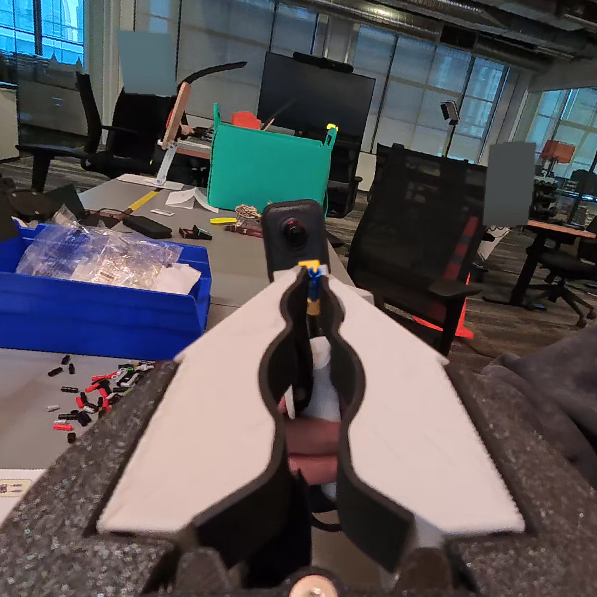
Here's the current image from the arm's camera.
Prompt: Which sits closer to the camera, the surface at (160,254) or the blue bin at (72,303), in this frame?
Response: the blue bin at (72,303)

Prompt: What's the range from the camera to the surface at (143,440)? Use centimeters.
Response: 7.7 centimeters

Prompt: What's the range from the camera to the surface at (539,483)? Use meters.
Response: 0.066 meters

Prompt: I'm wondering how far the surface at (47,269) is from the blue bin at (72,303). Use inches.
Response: 3.5 inches

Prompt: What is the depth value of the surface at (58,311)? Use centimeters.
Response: 52.9 centimeters

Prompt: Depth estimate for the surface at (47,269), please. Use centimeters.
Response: 58.0 centimeters

